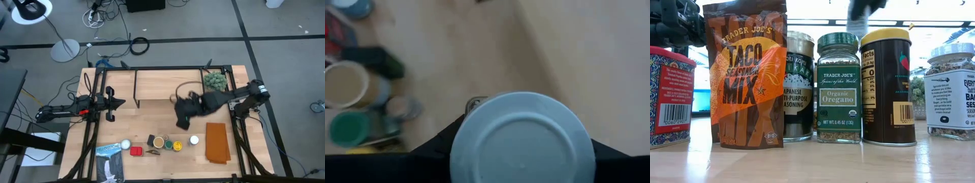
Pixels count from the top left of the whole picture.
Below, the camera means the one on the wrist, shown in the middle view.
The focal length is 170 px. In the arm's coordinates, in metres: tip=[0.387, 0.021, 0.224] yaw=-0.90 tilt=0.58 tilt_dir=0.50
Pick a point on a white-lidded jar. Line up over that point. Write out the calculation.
White-lidded jar: pixel (521, 137)
Spot straight below the gripper: (505, 120)
Gap right in the image ≈ -0.005 m (measured parallel to the ground, though from here the point appears right of the landing spot)
Gap up in the image ≈ -0.008 m
Image right, in the arm's axes = (cos(yaw), sin(yaw)) = (cos(-0.90), sin(-0.90)) = (0.622, -0.783)
Image up, in the arm's axes = (-sin(yaw), cos(yaw)) = (0.783, 0.622)
Move = gap right × image right + gap up × image up = -0.005 × (0.622, -0.783) + (-0.008) × (0.783, 0.622) = (-0.009, -0.001) m
Target = tip + move = (0.387, 0.021) + (-0.009, -0.001) = (0.378, 0.020) m
Distance to move = √((-0.009)² + (-0.001)²) = 0.009 m
Lined up to begin with (within 0.02 m)? 0.009 < 0.02, so yes
